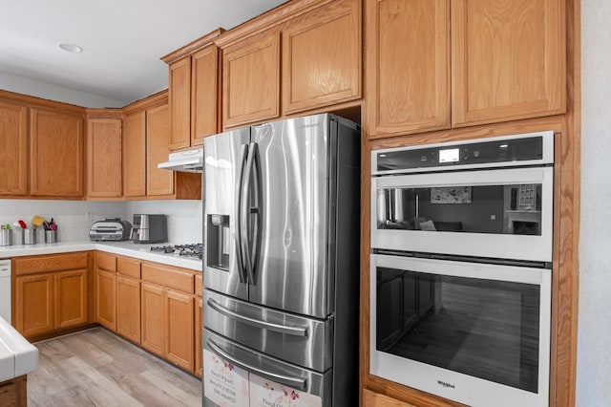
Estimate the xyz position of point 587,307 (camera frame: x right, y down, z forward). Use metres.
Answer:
(0.91, 0.34, 1.12)

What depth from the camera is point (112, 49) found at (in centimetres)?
294

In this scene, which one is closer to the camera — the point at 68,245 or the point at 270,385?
the point at 270,385

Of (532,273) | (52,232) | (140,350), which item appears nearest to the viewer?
(532,273)

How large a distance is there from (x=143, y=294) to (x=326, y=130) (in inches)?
94.0

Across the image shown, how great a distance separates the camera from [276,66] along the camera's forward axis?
198 centimetres

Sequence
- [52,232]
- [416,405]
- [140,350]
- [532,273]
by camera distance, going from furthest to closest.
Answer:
[52,232] > [140,350] > [416,405] > [532,273]

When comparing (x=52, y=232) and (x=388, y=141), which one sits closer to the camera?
(x=388, y=141)

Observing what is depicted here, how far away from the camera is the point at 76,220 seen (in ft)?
13.4

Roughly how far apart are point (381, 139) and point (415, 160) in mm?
209

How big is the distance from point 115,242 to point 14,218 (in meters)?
1.02

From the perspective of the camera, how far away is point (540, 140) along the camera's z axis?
119 cm

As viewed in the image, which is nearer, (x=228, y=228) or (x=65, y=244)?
(x=228, y=228)

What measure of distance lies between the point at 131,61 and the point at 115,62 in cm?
15

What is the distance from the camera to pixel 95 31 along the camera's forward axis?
2.63m

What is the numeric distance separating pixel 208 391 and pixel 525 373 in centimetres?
165

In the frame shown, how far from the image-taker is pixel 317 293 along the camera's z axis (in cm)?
157

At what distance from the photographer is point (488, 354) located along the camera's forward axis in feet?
4.27

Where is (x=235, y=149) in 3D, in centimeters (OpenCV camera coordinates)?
(-38, -29, 188)

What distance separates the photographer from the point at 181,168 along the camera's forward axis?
2.91 metres

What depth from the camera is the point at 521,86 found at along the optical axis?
124 centimetres

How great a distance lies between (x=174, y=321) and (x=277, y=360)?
1.35m

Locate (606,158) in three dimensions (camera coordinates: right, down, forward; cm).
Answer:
(93, -14, 106)
